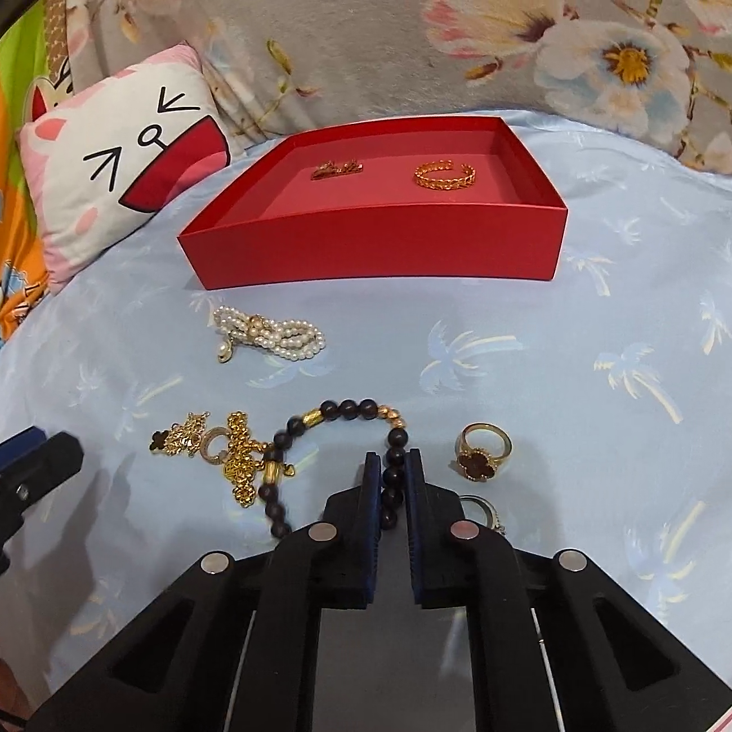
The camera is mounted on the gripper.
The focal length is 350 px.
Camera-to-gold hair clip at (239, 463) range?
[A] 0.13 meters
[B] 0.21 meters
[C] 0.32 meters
A

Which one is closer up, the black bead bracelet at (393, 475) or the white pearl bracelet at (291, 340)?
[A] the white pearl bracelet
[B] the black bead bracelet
B

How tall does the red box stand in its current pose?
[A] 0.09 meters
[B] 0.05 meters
B

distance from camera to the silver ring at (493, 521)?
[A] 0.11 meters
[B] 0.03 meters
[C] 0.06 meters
A

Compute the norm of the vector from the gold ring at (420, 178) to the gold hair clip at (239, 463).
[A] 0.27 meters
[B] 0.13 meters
A

